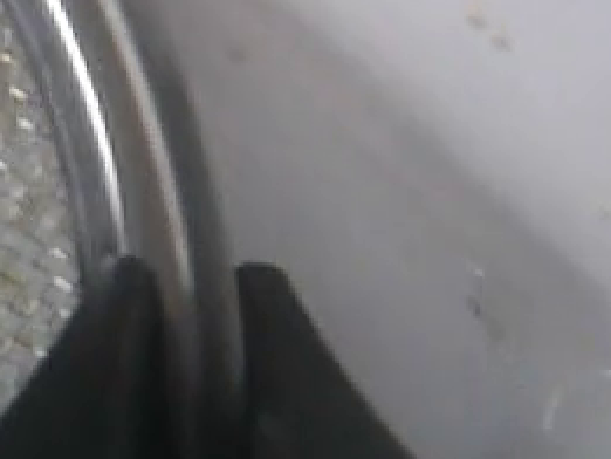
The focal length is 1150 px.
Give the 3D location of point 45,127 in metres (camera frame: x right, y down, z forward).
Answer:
(-0.028, -0.011, 0.123)

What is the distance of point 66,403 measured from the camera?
3.75 inches

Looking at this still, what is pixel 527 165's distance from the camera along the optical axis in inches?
5.80

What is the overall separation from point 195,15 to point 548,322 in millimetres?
58

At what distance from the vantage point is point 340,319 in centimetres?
14.7

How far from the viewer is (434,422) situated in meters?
0.15

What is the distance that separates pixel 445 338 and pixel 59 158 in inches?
2.17

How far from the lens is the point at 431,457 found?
15.2 centimetres

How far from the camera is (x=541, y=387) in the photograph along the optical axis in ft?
0.50

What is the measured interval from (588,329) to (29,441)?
82 millimetres

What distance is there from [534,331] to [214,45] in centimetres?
5.3

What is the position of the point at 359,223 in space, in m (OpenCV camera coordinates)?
(0.007, -0.001, 0.145)

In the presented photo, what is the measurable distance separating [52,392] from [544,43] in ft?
0.26

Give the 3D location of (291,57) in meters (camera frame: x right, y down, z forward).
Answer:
(-0.002, -0.021, 0.140)

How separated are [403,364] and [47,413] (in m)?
0.06

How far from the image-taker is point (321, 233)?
0.473ft

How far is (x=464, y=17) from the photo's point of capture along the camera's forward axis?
14.4cm

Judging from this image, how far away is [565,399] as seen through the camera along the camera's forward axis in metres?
0.15
